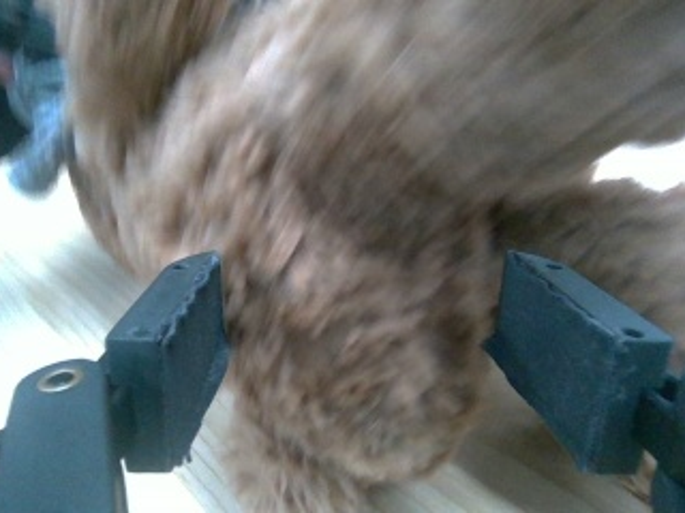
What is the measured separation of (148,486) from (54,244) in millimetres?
218

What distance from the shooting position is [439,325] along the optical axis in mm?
105

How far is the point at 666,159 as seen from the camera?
0.273 meters

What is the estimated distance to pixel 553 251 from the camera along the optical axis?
0.404 feet

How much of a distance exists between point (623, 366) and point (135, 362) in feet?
0.236

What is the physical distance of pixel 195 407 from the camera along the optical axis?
81 millimetres

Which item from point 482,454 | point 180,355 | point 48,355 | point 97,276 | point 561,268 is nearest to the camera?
point 180,355

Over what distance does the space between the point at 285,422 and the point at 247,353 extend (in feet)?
0.061

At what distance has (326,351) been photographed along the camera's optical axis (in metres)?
0.100

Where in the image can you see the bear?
(382, 161)

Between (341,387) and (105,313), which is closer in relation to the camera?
(341,387)

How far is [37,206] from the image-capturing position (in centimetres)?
36.9

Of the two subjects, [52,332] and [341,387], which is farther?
[52,332]

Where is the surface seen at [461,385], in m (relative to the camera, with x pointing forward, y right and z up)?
(0.110, 0.028, -0.030)

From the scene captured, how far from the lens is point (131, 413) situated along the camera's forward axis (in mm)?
67

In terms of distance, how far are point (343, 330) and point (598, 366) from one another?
4.7cm

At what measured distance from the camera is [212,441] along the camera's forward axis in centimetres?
17.7

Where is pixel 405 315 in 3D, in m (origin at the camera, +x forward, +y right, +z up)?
(0.101, 0.013, -0.013)
